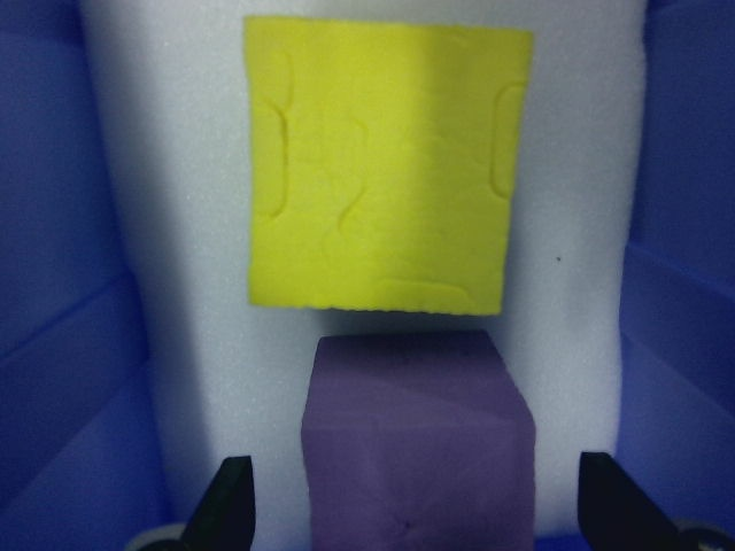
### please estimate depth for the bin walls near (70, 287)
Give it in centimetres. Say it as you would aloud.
Seventeen centimetres.

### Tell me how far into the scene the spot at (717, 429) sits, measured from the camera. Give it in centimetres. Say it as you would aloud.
Fifteen centimetres.

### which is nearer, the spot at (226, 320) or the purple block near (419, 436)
The purple block near (419, 436).

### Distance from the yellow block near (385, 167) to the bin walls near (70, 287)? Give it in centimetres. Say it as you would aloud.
Eleven centimetres.

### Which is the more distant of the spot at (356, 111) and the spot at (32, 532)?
The spot at (32, 532).

